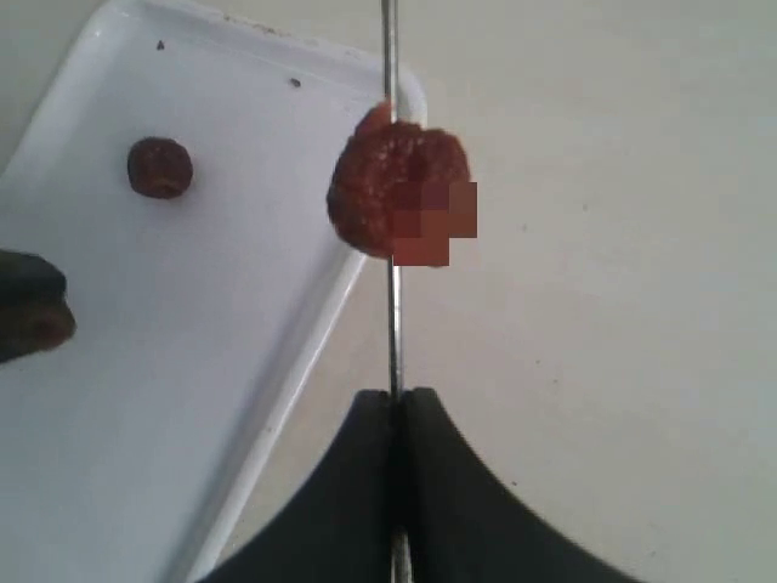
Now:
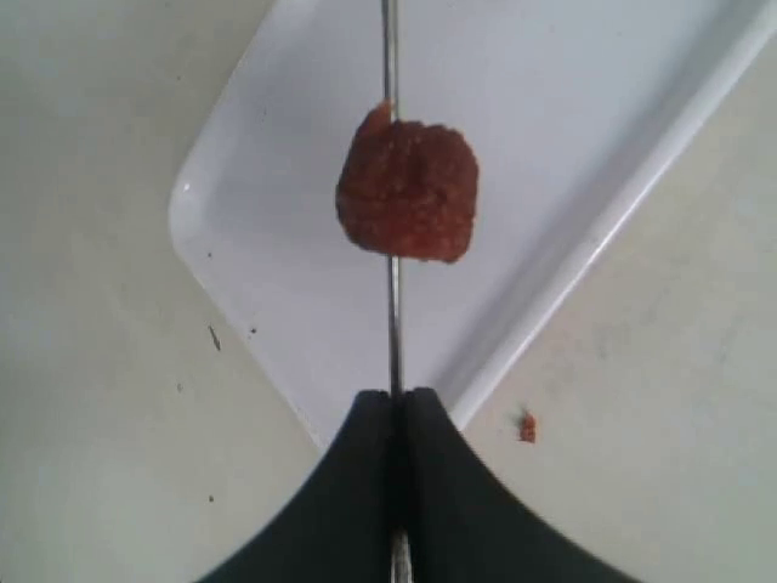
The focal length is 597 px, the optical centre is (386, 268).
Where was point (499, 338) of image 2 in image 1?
[213, 527]
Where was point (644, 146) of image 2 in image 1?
[300, 346]
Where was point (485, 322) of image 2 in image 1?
[201, 513]
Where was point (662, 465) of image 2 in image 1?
out of view
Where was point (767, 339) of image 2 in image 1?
hidden
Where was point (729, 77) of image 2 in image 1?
[344, 293]
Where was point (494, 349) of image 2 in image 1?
[209, 539]
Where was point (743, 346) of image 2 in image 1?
hidden
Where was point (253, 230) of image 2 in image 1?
out of view
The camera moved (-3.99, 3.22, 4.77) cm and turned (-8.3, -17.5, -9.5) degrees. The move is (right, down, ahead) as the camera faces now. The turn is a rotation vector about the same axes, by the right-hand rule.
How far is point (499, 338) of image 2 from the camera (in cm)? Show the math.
In image 1: (213, 527)
Lens distortion: small
Corrected for the turn = (213, 527) rotated by (8.3, 17.5, 9.5) degrees = (373, 406)
Shift in x = 373 − 499 = -126 px
Pixels from centre = 373 − 386 = -13 px
Depth = (focal length × move right − pixels from centre × move ahead) ÷ shift = (597 × (-3.99) − (-13) × 4.77) ÷ (-126) = (-2382.03 − (-62.01)) ÷ (-126) = -2320.02 ÷ (-126) = 18.4 cm
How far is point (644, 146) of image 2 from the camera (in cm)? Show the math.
In image 1: (300, 346)
Lens distortion: small
Corrected for the turn = (300, 346) rotated by (8.3, 17.5, 9.5) degrees = (479, 259)
Shift in x = 479 − 644 = -165 px
Pixels from centre = 479 − 386 = 93 px
Depth = (focal length × move right − pixels from centre × move ahead) ÷ shift = (597 × (-3.99) − 93 × 4.77) ÷ (-165) = (-2382.03 − 443.61) ÷ (-165) = -2825.64 ÷ (-165) = 17.1 cm
